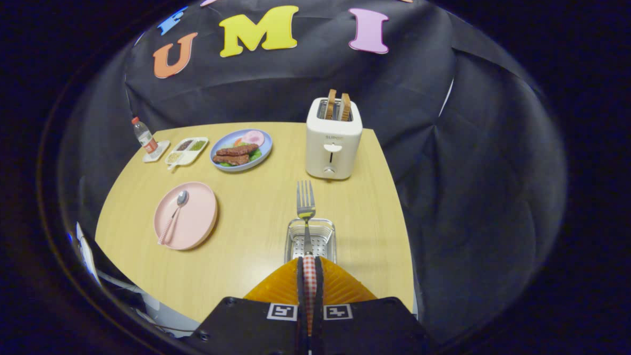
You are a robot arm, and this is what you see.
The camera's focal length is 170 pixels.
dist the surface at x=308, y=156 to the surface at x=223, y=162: 26.2 centimeters
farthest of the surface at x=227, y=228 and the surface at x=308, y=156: The surface at x=308, y=156
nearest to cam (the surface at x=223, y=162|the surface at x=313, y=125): The surface at x=313, y=125
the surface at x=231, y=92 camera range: 64.6 centimeters
